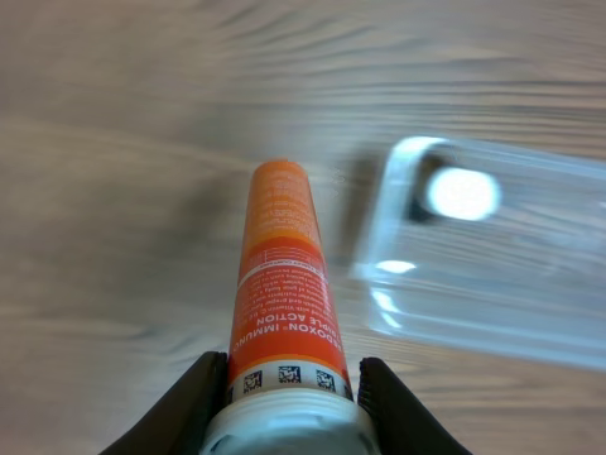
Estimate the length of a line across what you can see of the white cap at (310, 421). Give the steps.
True span ≈ 2.8 cm
Opposite edges: (212, 421), (370, 421)
Apparent span = 370 - 212 = 158 px
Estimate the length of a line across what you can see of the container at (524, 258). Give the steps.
True span ≈ 18.5 cm
Opposite edges: (517, 357), (550, 155)
Apparent span = √((550 - 517)² + (357 - 155)²) = 205 px
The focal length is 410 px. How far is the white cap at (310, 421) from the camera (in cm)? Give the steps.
Depth = focal length · true span / apparent span = 410 · 2.8 / 158 = 7.3 cm
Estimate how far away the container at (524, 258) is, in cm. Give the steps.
Depth = focal length · true span / apparent span = 410 · 18.5 / 205 = 37.0 cm
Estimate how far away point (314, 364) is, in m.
0.08
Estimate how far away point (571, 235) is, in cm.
36.2
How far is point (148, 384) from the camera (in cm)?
36.6
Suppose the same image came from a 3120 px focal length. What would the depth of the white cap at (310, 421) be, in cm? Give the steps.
Depth = focal length · true span / apparent span = 3120 · 2.8 / 158 = 55.3 cm
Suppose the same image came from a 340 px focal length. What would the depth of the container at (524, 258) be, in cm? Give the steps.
Depth = focal length · true span / apparent span = 340 · 18.5 / 205 = 30.7 cm
